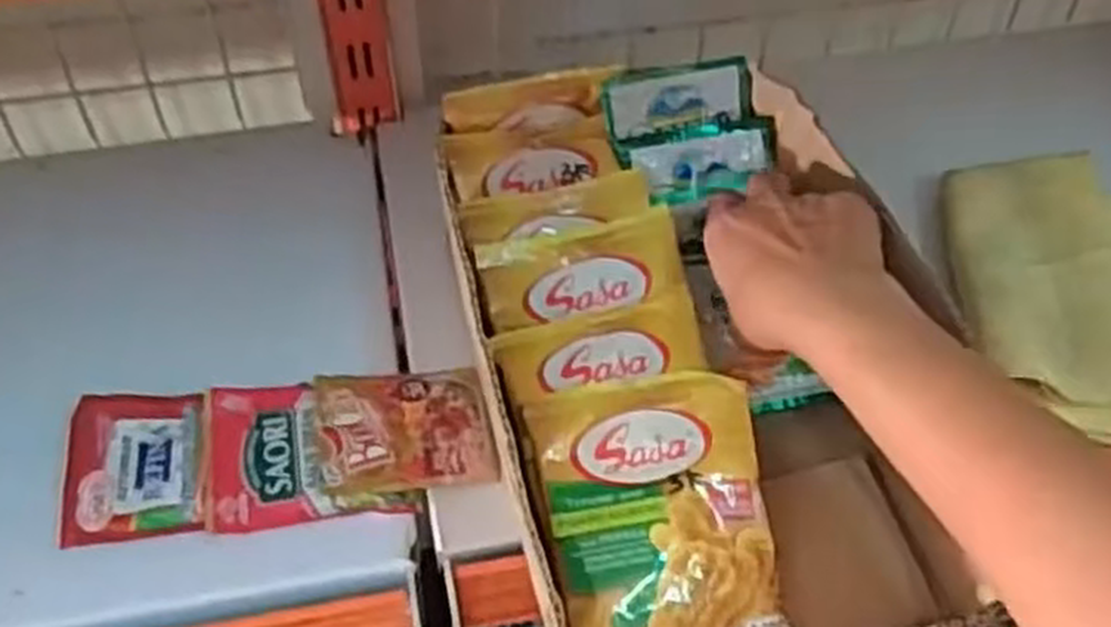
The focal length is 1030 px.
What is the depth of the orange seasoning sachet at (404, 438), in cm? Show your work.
Opposite edges: (316, 436), (489, 426)
True size: about 8.7 cm
Size in the image = sqrt((489 - 316)^2 + (436 - 426)^2) = 173 px
Depth = focal length * true size / size in the image = 1030 * 8.7 / 173 = 51.8 cm
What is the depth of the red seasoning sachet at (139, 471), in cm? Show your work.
Opposite edges: (130, 394), (130, 540)
True size: about 7.1 cm
Size in the image = 540 - 394 = 146 px
Depth = focal length * true size / size in the image = 1030 * 7.1 / 146 = 50.1 cm
